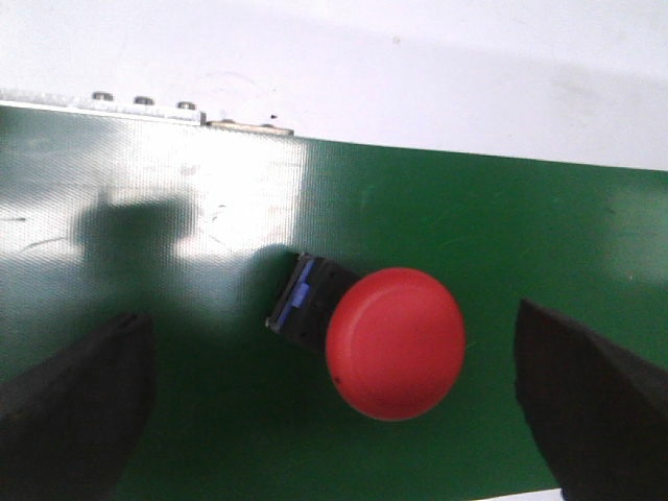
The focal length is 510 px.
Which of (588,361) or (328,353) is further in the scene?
(328,353)

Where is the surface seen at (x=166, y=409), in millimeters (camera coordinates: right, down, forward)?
(-59, 64, 180)

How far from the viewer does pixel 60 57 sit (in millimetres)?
227

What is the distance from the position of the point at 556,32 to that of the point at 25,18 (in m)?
0.29

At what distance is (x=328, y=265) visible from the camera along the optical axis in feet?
0.59

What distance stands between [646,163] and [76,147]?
33.3cm

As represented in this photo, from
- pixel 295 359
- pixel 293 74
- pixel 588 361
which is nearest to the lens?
pixel 588 361

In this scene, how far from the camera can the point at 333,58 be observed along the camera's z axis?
0.887 ft

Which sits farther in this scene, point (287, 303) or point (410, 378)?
point (287, 303)

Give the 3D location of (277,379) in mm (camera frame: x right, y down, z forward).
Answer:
(-22, 57, 192)

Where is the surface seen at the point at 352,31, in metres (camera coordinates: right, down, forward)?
(0.009, -0.104, 0.275)

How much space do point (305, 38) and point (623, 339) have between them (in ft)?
0.71

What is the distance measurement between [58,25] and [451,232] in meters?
0.19

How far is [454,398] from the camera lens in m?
0.22

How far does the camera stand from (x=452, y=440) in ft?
0.71

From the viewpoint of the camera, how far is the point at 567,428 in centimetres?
8.6

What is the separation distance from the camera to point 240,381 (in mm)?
188

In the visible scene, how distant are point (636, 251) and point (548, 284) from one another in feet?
0.18

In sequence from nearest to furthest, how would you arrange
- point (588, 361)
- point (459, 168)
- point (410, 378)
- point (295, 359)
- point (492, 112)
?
point (588, 361), point (410, 378), point (295, 359), point (459, 168), point (492, 112)

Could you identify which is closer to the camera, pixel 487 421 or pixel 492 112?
pixel 487 421

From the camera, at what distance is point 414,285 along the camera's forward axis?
0.457 feet

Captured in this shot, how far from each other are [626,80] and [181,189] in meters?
0.30

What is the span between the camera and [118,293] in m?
0.18
